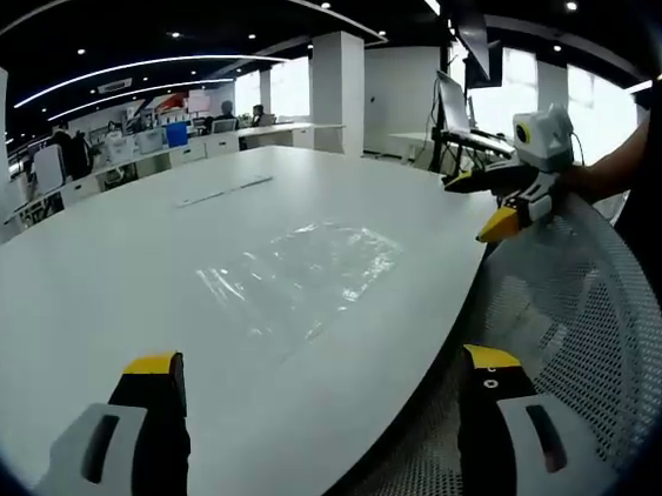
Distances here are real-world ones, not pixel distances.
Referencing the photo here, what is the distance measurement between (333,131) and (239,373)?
423.4 cm

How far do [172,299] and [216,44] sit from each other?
612.3 cm

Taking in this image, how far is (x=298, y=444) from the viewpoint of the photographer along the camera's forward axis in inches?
5.26

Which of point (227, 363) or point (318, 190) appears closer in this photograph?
point (227, 363)

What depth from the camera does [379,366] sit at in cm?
19.6

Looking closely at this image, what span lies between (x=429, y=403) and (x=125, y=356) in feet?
0.954

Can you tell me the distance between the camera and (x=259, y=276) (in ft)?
0.995

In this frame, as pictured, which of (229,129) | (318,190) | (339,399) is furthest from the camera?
(229,129)

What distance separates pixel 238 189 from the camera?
0.614 metres

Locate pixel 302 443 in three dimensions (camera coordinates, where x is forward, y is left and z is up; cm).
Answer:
(13.5, 1.8, -13.8)

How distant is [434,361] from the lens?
197mm

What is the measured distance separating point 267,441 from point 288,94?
257.71 inches

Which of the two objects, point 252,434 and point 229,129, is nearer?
point 252,434

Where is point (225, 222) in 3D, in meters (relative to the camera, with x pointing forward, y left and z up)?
(0.437, 0.198, 0.046)

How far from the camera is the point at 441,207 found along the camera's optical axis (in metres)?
0.521

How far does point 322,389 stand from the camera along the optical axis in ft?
0.580

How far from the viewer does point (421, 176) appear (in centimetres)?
75.6

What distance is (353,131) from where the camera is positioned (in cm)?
415.6

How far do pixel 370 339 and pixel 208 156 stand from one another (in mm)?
2671

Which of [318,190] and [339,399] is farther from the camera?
[318,190]

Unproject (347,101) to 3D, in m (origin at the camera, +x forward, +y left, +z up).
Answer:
(3.836, -0.312, 2.552)

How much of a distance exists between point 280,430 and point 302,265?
216 millimetres

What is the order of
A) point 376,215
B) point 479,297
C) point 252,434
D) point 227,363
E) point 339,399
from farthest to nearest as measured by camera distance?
1. point 376,215
2. point 479,297
3. point 227,363
4. point 339,399
5. point 252,434
